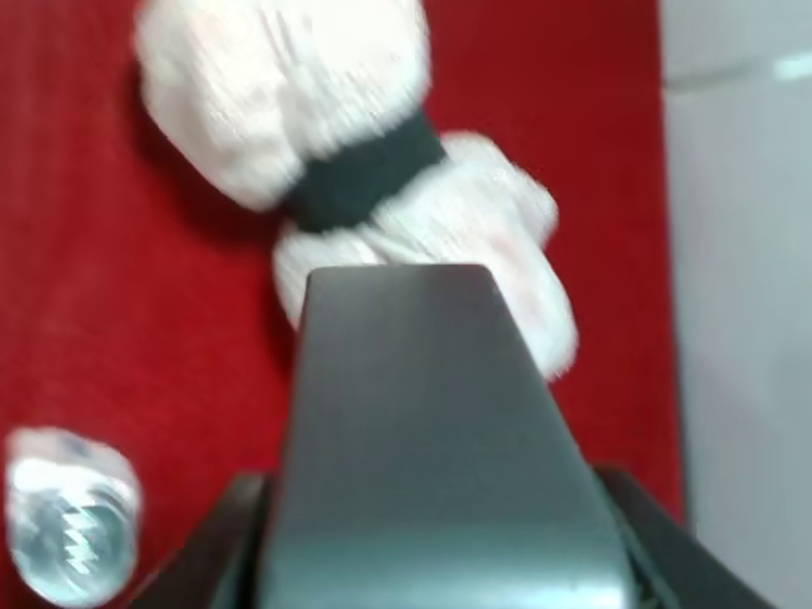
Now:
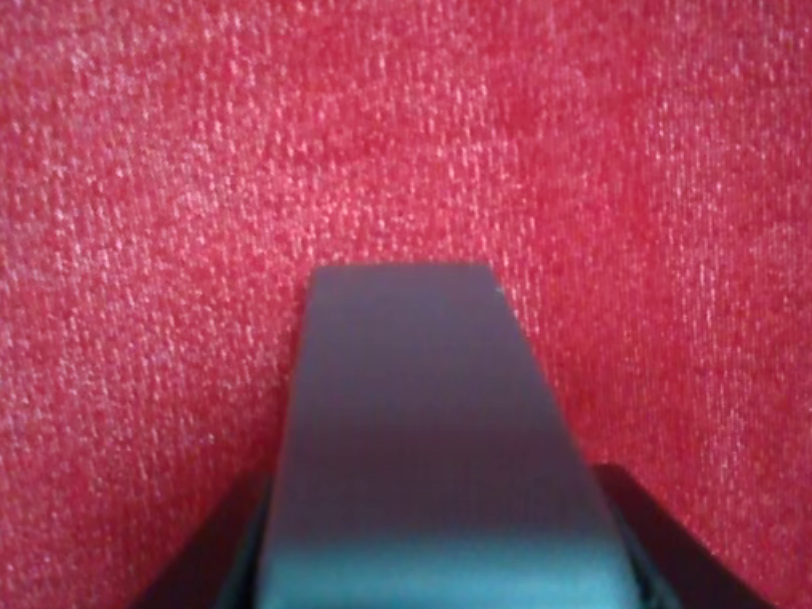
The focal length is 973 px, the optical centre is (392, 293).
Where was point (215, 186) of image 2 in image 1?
out of view
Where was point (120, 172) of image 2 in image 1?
out of view
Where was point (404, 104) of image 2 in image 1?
out of view
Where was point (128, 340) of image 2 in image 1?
out of view
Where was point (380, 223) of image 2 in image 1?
out of view
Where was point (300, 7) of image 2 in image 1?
out of view
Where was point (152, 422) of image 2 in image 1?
out of view
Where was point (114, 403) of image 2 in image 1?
out of view
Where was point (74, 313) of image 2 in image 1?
out of view
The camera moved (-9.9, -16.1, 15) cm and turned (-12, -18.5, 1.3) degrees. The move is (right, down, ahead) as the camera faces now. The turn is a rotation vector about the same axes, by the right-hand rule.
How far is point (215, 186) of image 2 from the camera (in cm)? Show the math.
Same point in image 1: out of view, so can't triangulate
Estimated depth: about 17.6 cm
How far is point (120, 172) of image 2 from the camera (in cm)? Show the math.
Same point in image 1: out of view, so can't triangulate
Estimated depth: about 17.4 cm
